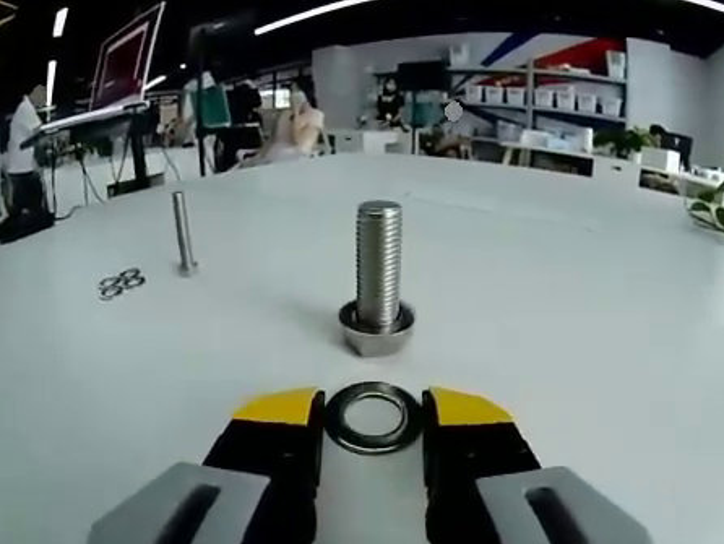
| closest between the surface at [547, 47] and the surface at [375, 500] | surface at [375, 500] |
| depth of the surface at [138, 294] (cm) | 20 |
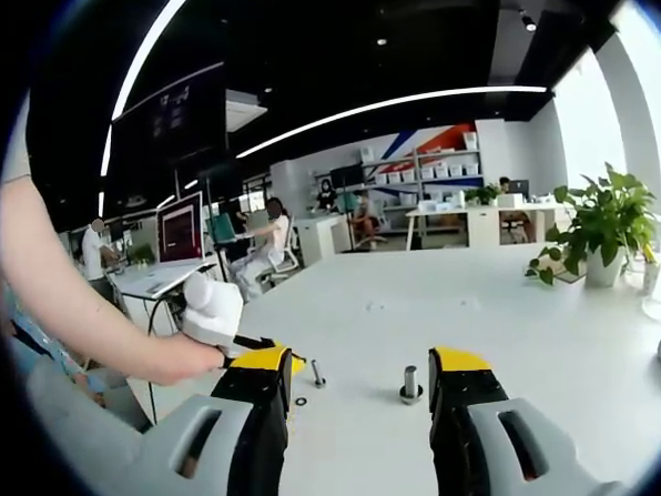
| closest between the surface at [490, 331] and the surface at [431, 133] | surface at [490, 331] |
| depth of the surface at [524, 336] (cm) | 33 |
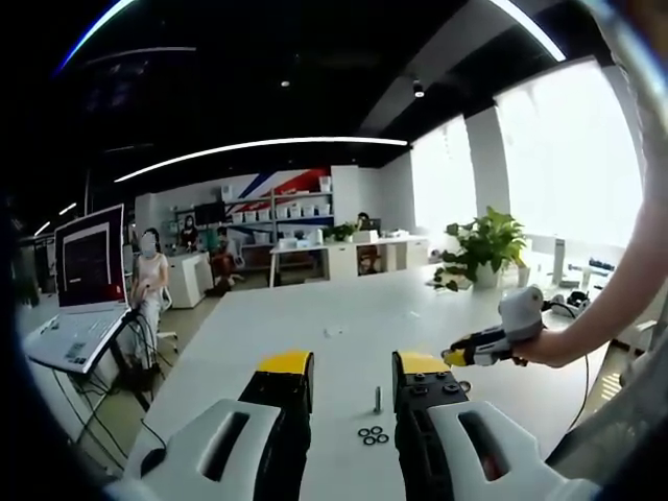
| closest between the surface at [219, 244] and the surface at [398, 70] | surface at [398, 70] |
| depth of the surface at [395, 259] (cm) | 358 |
